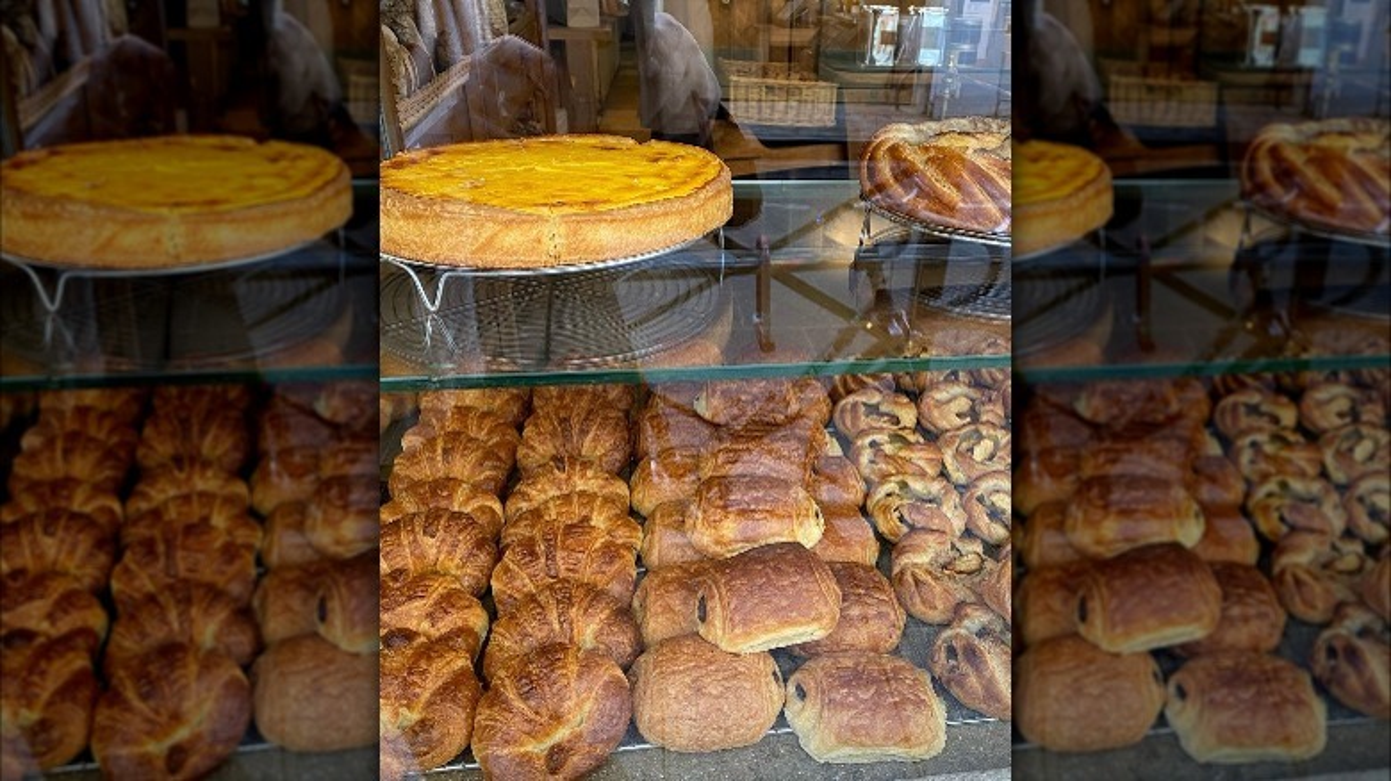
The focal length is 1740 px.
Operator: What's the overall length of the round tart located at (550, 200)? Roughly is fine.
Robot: around 0.2 m
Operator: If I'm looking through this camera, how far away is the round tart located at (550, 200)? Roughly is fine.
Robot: Roughly 1.1 m from the viewpoint.
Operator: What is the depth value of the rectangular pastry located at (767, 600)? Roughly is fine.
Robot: Estimated at 1.3 m.
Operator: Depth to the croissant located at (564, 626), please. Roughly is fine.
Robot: 1.3 m, roughly.
